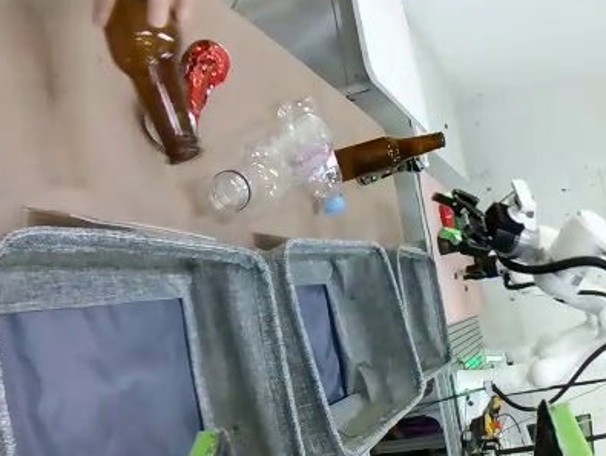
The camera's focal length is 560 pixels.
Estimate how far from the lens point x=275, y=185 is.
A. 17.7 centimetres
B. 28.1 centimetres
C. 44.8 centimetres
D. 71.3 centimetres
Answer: D
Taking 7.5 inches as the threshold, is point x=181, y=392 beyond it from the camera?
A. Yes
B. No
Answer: A
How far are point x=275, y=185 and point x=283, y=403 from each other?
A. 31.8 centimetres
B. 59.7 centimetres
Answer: A
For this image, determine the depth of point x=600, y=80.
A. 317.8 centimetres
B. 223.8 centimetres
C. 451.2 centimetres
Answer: A
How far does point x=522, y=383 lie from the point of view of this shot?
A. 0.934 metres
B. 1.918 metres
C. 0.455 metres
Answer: B
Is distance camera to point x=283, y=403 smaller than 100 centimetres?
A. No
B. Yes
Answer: B
